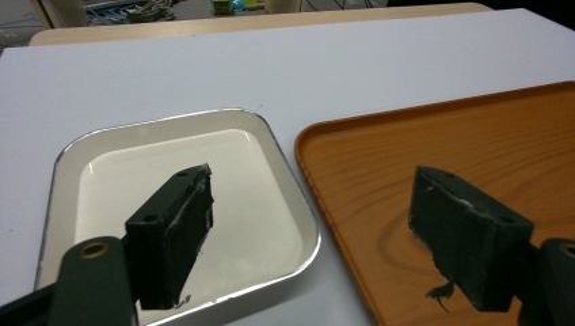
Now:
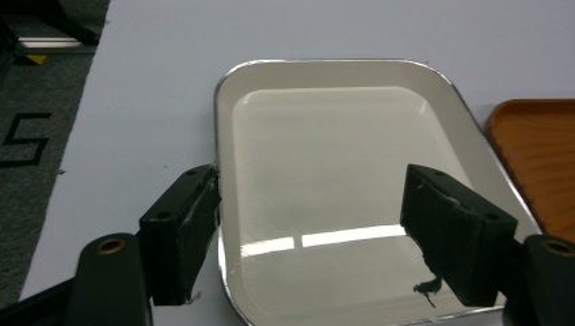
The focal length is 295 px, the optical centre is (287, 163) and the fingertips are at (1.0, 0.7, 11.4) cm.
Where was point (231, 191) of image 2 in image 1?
[62, 245]
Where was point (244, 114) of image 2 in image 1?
[92, 174]
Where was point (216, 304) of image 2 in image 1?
out of view
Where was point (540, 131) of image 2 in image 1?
[343, 143]
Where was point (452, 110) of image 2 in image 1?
[267, 141]
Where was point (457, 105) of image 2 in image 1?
[269, 136]
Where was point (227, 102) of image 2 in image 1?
[71, 168]
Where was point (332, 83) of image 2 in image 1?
[173, 136]
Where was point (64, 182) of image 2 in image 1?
out of view
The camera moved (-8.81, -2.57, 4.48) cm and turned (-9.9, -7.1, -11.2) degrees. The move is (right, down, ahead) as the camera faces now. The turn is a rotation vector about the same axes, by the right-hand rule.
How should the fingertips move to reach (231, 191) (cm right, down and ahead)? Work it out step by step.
Match in image 1: (62, 245)
Lens distortion: small
Corrected for the turn = (62, 245) rotated by (9.9, 7.1, 11.2) degrees = (113, 151)
Parallax in x = 113 - 231 = -118 px
Pixels from centre = 113 - 287 = -174 px
Depth = (focal length * move right - pixels from centre * move ahead) / parallax = (295 * (-8.81) - (-174) * 4.48) / (-118) = (-2598.95 - (-779.52)) / (-118) = -1819.43 / (-118) = 15.4 cm
Right of the camera = (x - centre x) * depth / focal length = (231 - 287) * 15.4 / 295 = -2.9 cm
Down from the camera = (y - centre y) * depth / focal length = (191 - 163) * 15.4 / 295 = 1.5 cm
From the fingertips = (right, down, depth) - fingertips = (-2.9, 1.5, 15.4) - (1.0, 0.7, 11.4) = (-3.9, 0.8, 4.0) cm
Is that point where the fingertips would close? no
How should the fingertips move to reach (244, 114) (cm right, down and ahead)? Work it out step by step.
Match in image 1: (92, 174)
Lens distortion: small
Corrected for the turn = (92, 174) rotated by (9.9, 7.1, 11.2) degrees = (144, 91)
Parallax in x = 144 - 244 = -100 px
Pixels from centre = 144 - 287 = -143 px
Depth = (focal length * move right - pixels from centre * move ahead) / parallax = (295 * (-8.81) - (-143) * 4.48) / (-100) = (-2598.95 - (-640.64)) / (-100) = -1958.31 / (-100) = 19.6 cm
Right of the camera = (x - centre x) * depth / focal length = (244 - 287) * 19.6 / 295 = -2.9 cm
Down from the camera = (y - centre y) * depth / focal length = (114 - 163) * 19.6 / 295 = -3.3 cm
From the fingertips = (right, down, depth) - fingertips = (-2.9, -3.3, 19.6) - (1.0, 0.7, 11.4) = (-3.9, -4.0, 8.2) cm
Is that point where the fingertips would close? no
